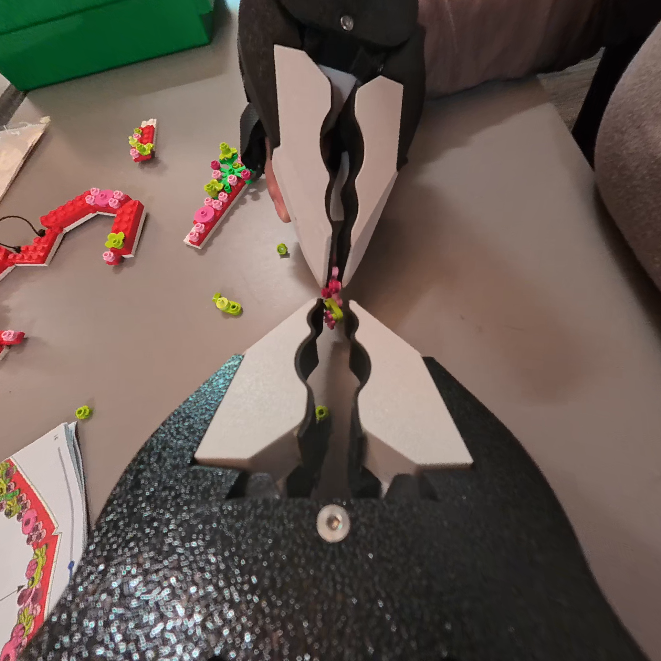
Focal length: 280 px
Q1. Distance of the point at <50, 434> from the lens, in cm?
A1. Approx. 16.2 centimetres

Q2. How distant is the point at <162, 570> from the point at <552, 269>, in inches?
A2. Approx. 8.3 inches

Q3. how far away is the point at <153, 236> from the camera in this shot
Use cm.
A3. Approx. 22.3 centimetres

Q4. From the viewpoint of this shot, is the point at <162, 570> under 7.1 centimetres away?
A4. Yes

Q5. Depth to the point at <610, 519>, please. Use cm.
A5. Approx. 11.5 centimetres

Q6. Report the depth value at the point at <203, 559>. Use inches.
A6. Approx. 1.8 inches

